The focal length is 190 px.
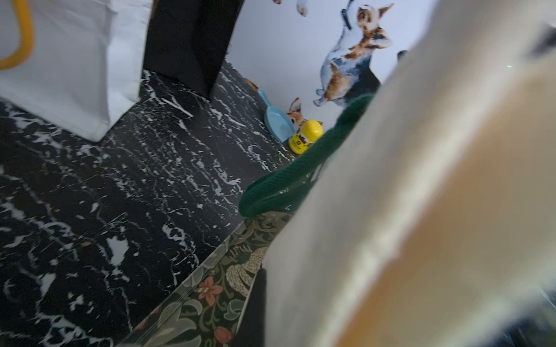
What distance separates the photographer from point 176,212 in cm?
37.4

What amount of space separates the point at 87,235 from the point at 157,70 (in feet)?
1.32

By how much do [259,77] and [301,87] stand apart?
0.18 m

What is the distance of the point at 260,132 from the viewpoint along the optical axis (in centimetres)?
65.3

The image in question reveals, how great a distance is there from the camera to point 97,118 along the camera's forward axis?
0.35m

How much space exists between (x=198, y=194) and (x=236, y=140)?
0.20 meters

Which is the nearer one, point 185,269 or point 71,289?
point 71,289

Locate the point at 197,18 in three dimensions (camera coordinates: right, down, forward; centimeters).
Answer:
(-18.2, -34.5, 47.5)

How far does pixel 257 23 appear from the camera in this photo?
705 millimetres

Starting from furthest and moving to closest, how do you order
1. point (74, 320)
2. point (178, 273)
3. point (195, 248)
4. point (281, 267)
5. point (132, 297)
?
point (195, 248) → point (178, 273) → point (132, 297) → point (74, 320) → point (281, 267)

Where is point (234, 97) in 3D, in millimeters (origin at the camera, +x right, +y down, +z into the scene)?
(-127, -227, 659)

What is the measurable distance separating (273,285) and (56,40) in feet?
1.27

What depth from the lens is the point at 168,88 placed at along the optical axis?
51.1 cm

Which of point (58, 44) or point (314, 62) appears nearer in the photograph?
point (58, 44)

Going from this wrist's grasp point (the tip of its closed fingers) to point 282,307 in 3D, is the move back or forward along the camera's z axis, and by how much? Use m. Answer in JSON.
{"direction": "back", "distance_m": 0.023}

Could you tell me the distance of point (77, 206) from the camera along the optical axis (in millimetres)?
294

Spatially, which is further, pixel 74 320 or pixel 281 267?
pixel 74 320

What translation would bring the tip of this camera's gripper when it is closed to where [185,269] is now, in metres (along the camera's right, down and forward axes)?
(-0.150, 0.113, 0.241)

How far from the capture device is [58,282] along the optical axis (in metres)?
0.25

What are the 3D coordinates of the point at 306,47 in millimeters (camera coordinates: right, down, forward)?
(121, -393, 672)

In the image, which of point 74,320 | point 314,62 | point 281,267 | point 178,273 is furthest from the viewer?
point 314,62

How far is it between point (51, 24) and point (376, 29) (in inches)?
27.56

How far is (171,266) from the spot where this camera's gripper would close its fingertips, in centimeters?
30.4

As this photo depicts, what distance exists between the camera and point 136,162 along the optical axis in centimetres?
37.5

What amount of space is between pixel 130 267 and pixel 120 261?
0.02 metres

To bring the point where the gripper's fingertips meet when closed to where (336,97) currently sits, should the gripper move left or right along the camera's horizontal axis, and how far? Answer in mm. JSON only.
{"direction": "right", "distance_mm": 234}

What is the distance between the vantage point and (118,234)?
0.31 metres
